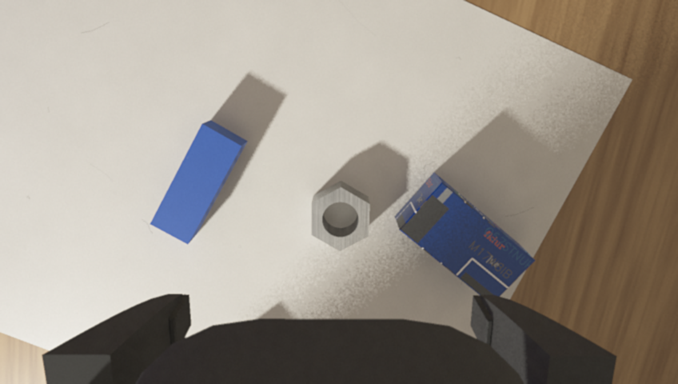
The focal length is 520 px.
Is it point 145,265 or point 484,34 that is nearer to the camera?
point 484,34

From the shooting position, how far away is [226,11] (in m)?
0.337

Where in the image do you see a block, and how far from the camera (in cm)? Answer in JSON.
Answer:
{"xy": [198, 182], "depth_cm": 34.1}

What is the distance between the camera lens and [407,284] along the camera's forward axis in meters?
0.381

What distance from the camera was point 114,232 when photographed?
0.373 meters

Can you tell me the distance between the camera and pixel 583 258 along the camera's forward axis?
0.375 metres

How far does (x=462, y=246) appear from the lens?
1.114 feet

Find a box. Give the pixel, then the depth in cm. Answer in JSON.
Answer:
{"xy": [462, 238], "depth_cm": 33.8}

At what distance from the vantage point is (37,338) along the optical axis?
394 millimetres

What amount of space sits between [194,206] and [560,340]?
27.0 centimetres

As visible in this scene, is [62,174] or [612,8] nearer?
[612,8]

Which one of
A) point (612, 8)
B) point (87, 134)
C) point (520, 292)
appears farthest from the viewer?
point (520, 292)

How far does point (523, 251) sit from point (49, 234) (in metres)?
0.328

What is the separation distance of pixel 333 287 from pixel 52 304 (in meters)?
0.208

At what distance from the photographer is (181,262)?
37.8cm

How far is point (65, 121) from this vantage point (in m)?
0.355

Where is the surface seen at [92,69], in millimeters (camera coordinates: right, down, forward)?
(-163, -81, 346)

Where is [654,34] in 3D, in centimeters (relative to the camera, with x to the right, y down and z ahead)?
(20.4, -10.1, 33.8)

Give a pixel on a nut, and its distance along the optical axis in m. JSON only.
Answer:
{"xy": [337, 234], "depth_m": 0.357}

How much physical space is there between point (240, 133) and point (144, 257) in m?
0.116
